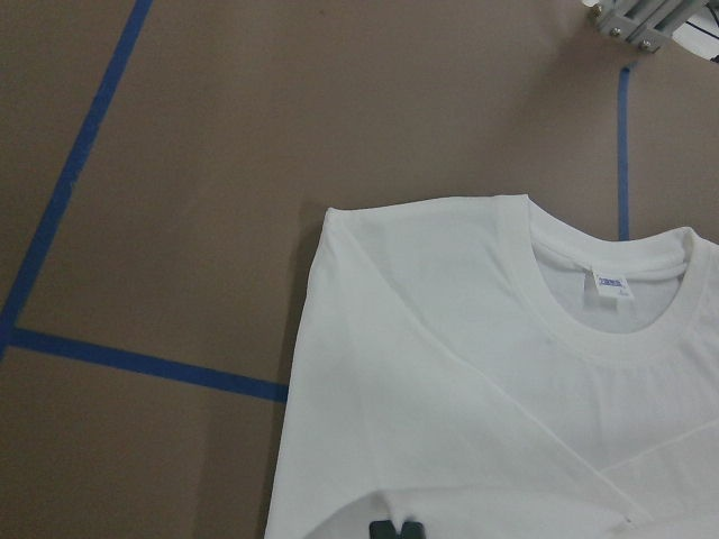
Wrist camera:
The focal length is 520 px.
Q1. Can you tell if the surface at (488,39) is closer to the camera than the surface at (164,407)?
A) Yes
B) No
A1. B)

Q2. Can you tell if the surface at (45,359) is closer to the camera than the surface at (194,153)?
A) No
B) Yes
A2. B)

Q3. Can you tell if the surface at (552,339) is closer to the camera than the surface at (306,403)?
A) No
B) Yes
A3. A)

